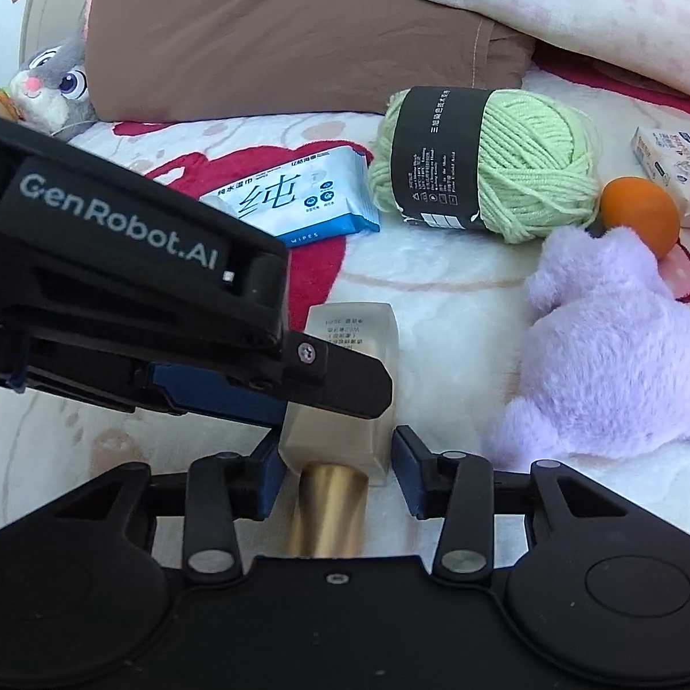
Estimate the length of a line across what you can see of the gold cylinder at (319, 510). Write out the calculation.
True size: about 2.1 cm
Edges: (295, 508), (365, 515)
Size in pixels = sqrt((365 - 295)^2 + (515 - 508)^2) = 70 px
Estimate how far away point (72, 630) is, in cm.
3.7
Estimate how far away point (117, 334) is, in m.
0.08
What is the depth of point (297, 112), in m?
0.35
